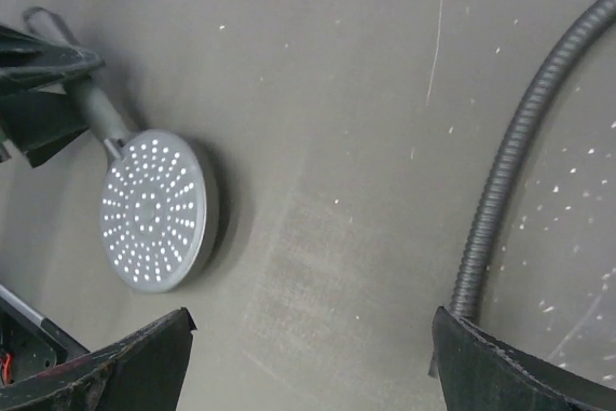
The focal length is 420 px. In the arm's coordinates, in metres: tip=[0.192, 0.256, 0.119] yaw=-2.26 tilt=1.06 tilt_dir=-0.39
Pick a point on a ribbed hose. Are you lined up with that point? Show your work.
Ribbed hose: at (500, 188)
Spot straight below the gripper: (399, 317)
Offset right in the image ≈ 0.057 m
Offset up in the image ≈ 0.065 m
Image right, in the arm's axes = (cos(yaw), sin(yaw)) = (cos(-2.26), sin(-2.26)) = (-0.636, -0.772)
Image up, in the arm's axes = (-sin(yaw), cos(yaw)) = (0.772, -0.636)
Move = offset right × image right + offset up × image up = 0.057 × (-0.636, -0.772) + 0.065 × (0.772, -0.636) = (0.014, -0.085) m
Target = tip + move = (0.192, 0.256) + (0.014, -0.085) = (0.206, 0.171) m
Length of the move = √(0.014² + (-0.085)²) = 0.086 m
Lined up (within 0.02 m)? 0.086 ≥ 0.02, so no
